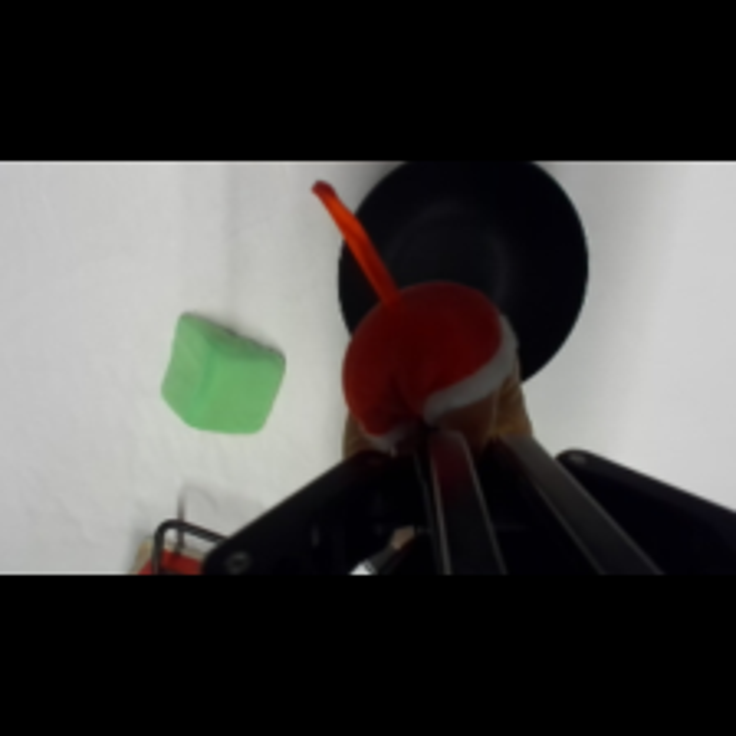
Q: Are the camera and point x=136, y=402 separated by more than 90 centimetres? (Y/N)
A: N
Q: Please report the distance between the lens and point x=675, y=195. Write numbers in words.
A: thirty-two centimetres
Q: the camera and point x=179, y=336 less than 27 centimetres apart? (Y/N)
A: N
